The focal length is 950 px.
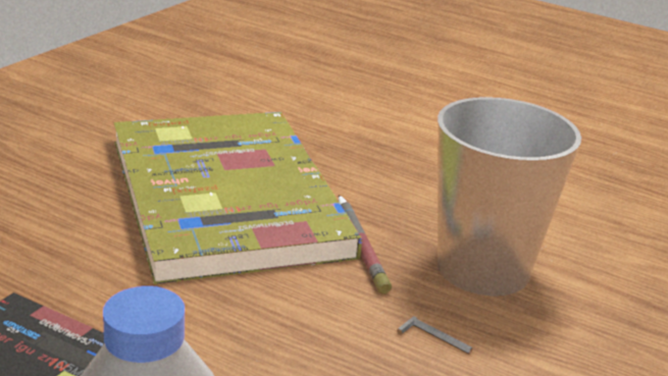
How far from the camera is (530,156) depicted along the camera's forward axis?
635 millimetres

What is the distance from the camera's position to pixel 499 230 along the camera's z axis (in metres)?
0.586

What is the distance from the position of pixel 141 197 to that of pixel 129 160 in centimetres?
5.5

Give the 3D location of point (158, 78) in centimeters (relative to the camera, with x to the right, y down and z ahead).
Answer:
(-16.2, -10.1, 88.3)

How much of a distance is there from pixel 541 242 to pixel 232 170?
0.763 ft

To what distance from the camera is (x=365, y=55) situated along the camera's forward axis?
97.9 centimetres

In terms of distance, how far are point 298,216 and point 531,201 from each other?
0.164m

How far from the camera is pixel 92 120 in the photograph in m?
0.796

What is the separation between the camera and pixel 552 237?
68.7cm

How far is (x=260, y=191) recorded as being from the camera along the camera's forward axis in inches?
26.70

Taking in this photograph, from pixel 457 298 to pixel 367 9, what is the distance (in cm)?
57.3

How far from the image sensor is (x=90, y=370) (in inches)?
14.54

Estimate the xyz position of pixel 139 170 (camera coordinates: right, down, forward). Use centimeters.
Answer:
(-14.0, -1.3, 69.1)

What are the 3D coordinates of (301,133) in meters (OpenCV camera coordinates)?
(-0.028, -0.046, 0.805)

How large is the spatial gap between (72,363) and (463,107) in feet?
0.954

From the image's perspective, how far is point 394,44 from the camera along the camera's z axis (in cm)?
101.5

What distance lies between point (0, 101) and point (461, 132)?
1.355ft

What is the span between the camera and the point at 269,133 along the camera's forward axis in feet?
2.493
